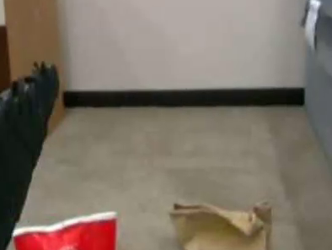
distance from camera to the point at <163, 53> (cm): 143
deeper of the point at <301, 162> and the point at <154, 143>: point at <154, 143>
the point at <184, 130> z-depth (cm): 127
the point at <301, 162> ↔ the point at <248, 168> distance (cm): 14
